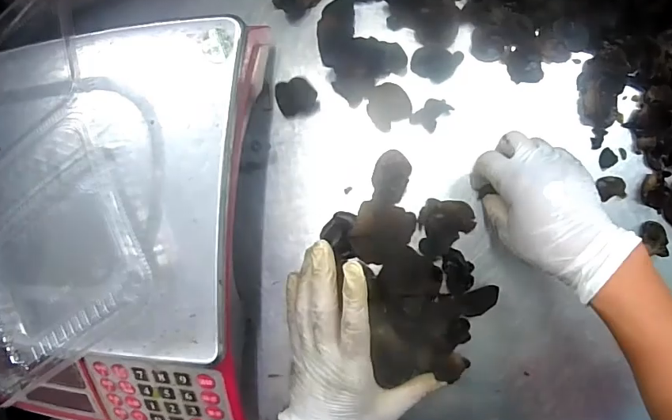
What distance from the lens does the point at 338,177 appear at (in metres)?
0.39

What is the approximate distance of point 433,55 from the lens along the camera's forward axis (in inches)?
15.12

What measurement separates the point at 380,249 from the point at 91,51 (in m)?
0.27

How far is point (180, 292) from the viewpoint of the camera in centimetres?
28.4

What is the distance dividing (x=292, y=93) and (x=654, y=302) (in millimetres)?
300

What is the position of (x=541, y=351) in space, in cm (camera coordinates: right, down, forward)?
(16.9, 11.7, 36.5)

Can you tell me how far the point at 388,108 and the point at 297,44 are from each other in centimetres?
9.8

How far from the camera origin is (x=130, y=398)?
1.109ft

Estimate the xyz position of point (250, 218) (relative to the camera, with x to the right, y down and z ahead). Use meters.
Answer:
(-0.070, 0.005, 0.394)

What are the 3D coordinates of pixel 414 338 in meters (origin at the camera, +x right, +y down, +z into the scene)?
(0.057, 0.094, 0.345)

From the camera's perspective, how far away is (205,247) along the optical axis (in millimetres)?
286

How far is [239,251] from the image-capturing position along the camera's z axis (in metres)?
0.39

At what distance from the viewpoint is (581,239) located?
277mm

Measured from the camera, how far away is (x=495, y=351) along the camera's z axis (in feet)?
1.19

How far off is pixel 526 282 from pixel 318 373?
18.1 cm

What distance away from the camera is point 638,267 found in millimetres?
258

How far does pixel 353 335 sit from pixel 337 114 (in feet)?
0.59
